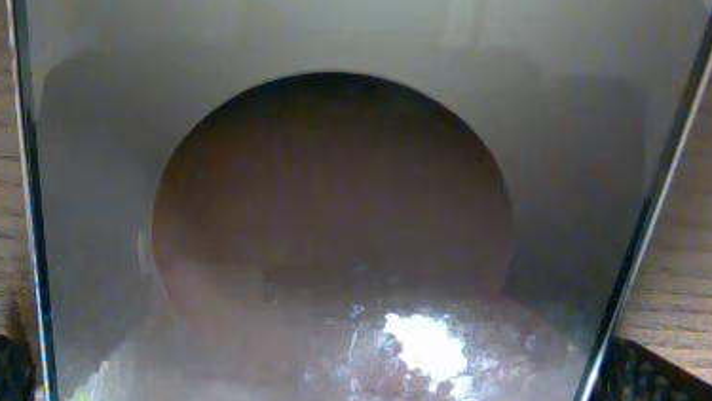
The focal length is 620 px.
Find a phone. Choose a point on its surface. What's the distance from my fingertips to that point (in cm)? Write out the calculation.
Where the fingertips would meet: at (306, 374), depth ≈ 9.5 cm
Phone: at (369, 16), depth ≈ 6.7 cm
Ahead = object depth - fingertip depth = 6.7 - 9.5 = -2.8 cm
Right of the fingertips ≈ 0.7 cm
Down from the fingertips ≈ -4.9 cm
Distance = sqrt(ahead^2 + right^2 + down^2) = sqrt((-2.8)^2 + 0.7^2 + (-4.9)^2) = 5.7 cm
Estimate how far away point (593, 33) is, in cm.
6.7
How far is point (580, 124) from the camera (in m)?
0.072
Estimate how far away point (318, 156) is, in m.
0.075
